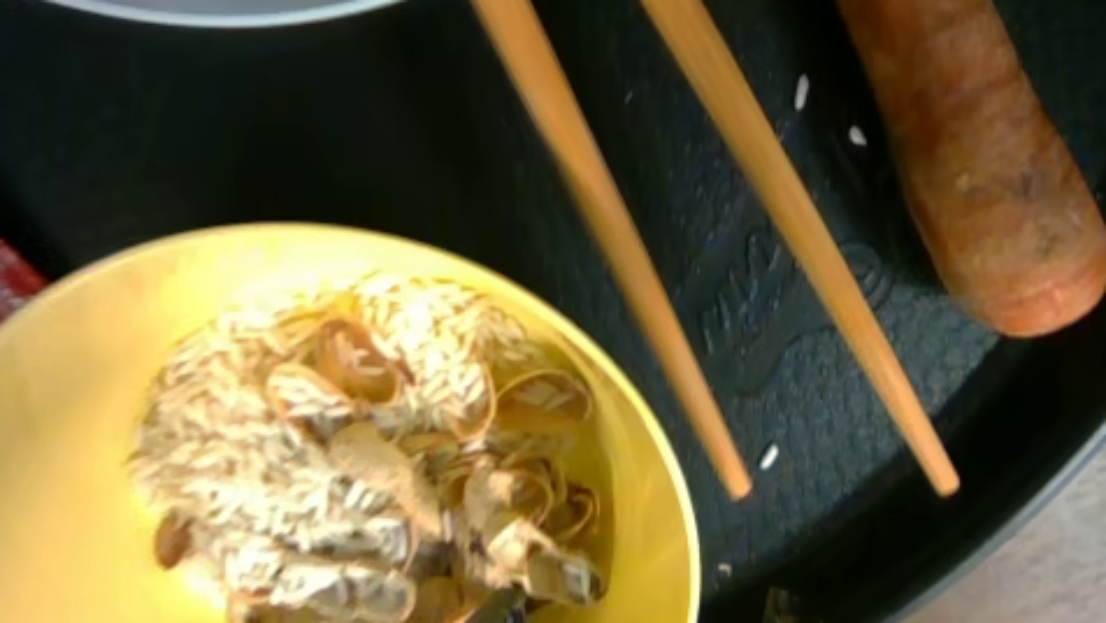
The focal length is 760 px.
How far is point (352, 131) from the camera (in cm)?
14.4
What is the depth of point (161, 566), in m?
0.150
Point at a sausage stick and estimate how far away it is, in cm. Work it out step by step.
Pixel: (1004, 210)
Edge pixels: (895, 153), (1033, 92)
Span in pixels = √((1033 − 895)² + (153 − 92)²) = 151 px
Physical span ≈ 2.6 cm
Distance from the camera = focal length × physical span ÷ span in pixels = 760 × 2.6 ÷ 151 = 13.1 cm
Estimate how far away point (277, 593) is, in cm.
15.4
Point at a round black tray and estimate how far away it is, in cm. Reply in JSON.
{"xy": [117, 133], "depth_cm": 14.0}
